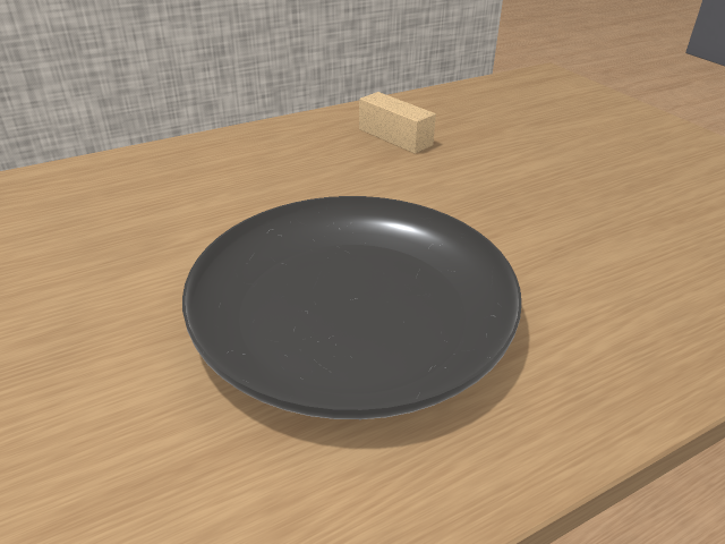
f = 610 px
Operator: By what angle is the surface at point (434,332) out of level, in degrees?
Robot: About 0°.
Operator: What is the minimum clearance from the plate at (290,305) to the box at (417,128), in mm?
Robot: About 154 millimeters.
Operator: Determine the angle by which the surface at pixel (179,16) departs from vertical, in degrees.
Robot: About 0°.
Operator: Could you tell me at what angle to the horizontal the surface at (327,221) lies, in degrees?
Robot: About 32°.
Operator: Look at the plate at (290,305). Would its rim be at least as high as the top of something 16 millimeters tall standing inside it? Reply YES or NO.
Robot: YES.
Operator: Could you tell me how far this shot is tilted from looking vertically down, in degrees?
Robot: About 53°.
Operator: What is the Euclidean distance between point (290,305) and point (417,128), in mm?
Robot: About 290 millimeters.
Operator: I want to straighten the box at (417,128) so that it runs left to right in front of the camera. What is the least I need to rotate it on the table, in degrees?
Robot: About 45°.
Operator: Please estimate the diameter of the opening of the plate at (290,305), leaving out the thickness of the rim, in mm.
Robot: About 239 millimeters.
